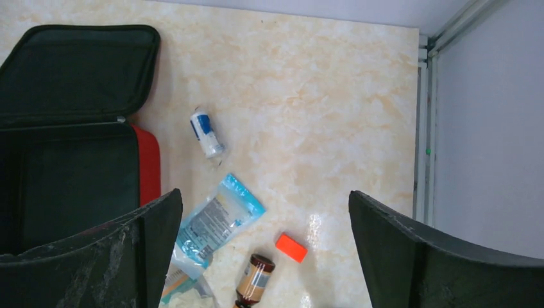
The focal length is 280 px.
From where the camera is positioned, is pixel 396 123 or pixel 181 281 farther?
pixel 396 123

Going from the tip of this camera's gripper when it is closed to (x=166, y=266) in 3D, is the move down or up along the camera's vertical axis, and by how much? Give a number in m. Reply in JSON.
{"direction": "down", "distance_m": 0.030}

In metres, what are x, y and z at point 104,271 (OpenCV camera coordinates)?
(-0.047, 0.033, 0.078)

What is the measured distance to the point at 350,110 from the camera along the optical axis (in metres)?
0.525

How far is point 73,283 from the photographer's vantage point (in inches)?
2.58

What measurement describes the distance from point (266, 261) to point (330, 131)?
25.7 cm

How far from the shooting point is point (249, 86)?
52.8 cm

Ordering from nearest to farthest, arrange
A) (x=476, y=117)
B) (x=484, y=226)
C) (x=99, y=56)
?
(x=484, y=226) → (x=476, y=117) → (x=99, y=56)

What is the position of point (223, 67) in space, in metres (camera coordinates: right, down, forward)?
(-0.094, -0.169, 0.532)

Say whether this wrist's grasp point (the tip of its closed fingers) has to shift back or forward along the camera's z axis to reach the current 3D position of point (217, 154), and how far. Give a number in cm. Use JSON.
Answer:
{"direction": "forward", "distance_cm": 34.8}

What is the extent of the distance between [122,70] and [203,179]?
0.752 feet

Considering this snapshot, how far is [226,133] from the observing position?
0.516m

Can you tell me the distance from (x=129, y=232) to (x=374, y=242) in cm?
9.1

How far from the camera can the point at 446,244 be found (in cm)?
7.7

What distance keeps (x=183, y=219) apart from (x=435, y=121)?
0.508m

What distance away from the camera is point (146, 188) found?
43.4cm

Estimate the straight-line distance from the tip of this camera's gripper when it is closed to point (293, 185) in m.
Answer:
0.360

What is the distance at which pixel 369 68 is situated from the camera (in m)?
0.536

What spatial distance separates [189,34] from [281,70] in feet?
0.637

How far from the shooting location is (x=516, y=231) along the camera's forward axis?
35.4 cm

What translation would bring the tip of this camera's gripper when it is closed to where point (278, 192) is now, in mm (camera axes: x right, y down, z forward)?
(16, 45, 354)

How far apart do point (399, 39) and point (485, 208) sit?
34.5 cm

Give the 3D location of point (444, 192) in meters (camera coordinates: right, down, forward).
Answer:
(0.315, 0.067, 0.504)

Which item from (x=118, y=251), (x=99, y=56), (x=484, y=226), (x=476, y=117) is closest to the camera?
(x=118, y=251)

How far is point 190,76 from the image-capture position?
0.529 meters

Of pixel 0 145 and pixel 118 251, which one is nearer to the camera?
pixel 118 251
